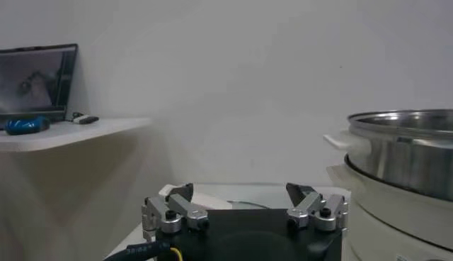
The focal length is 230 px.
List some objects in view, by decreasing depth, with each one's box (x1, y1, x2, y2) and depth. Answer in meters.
black laptop: [0, 44, 78, 128], 0.696 m
blue computer mouse: [4, 116, 50, 135], 0.433 m
white plastic object: [159, 184, 233, 209], 0.431 m
white plastic object: [323, 130, 372, 155], 0.330 m
white electric cooker: [327, 165, 453, 261], 0.300 m
white plastic object: [333, 165, 453, 249], 0.257 m
stainless steel steamer pot: [324, 109, 453, 201], 0.256 m

